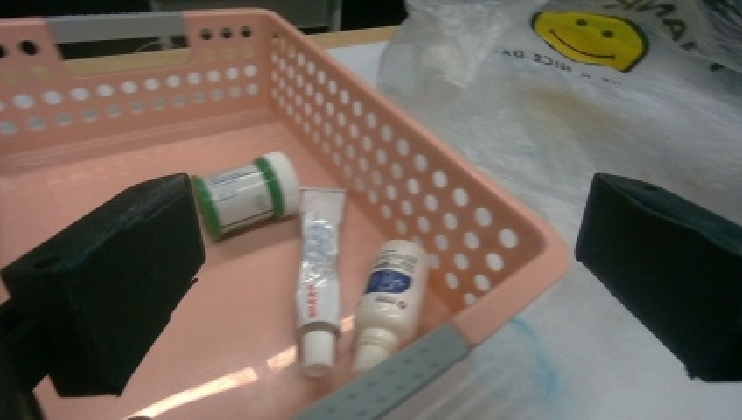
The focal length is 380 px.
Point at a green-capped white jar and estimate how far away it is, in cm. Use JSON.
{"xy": [245, 195], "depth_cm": 21.2}
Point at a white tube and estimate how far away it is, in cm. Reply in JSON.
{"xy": [317, 270], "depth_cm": 20.0}
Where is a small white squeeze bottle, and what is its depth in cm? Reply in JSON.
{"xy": [391, 298], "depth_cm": 17.7}
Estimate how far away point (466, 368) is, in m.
0.19
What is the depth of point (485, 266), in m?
0.18
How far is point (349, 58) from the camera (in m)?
0.45
